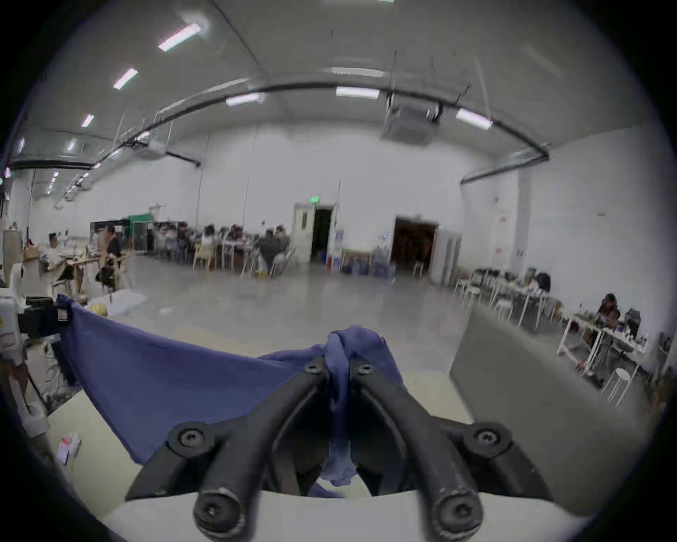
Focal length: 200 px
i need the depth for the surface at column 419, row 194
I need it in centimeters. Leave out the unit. 626.8
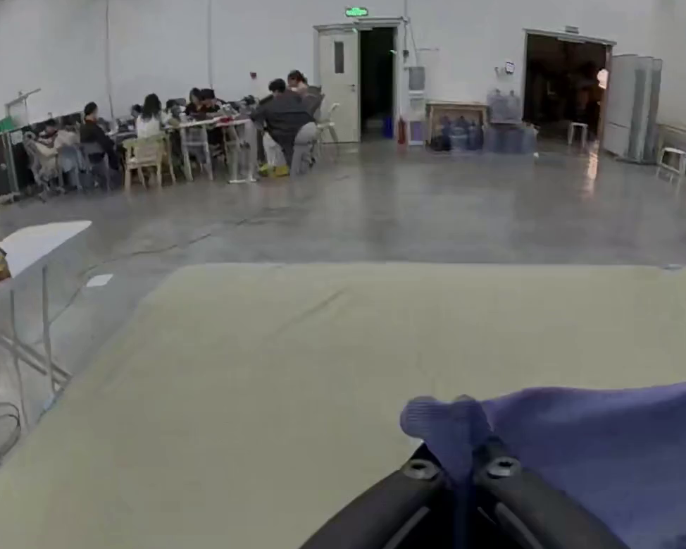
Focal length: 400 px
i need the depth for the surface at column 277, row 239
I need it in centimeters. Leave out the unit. 303.7
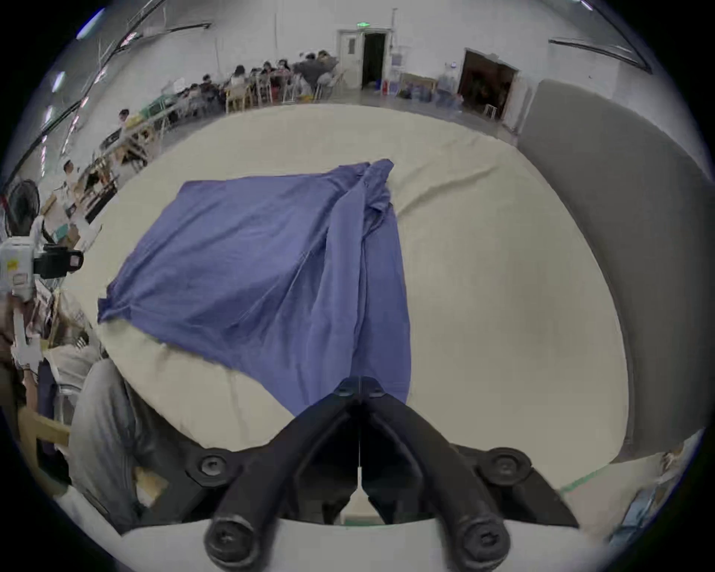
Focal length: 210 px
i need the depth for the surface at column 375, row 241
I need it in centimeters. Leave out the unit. 31.5
